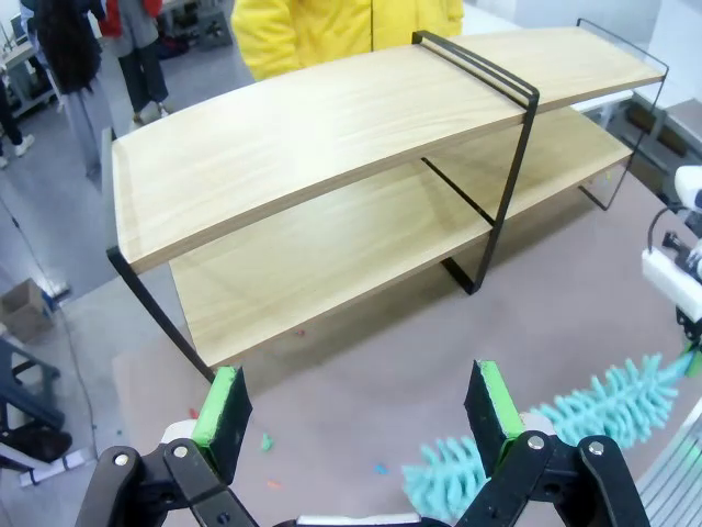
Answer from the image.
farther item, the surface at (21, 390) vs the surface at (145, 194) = the surface at (21, 390)
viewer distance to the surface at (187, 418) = 53 centimetres
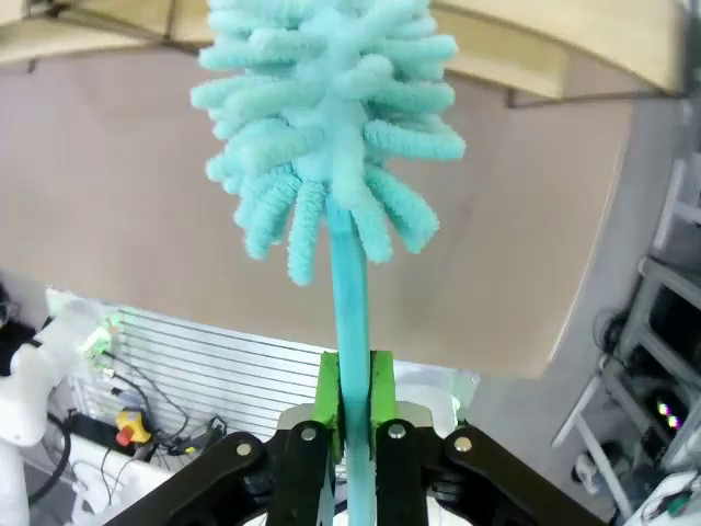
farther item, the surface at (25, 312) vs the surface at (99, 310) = the surface at (25, 312)
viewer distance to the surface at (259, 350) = 81 centimetres
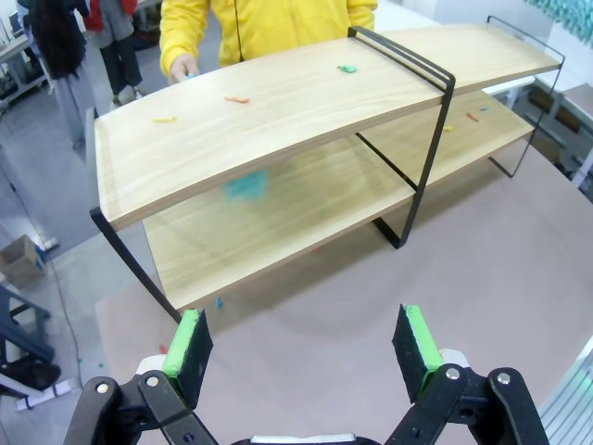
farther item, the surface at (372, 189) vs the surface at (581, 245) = the surface at (581, 245)
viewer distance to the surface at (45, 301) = 148 centimetres
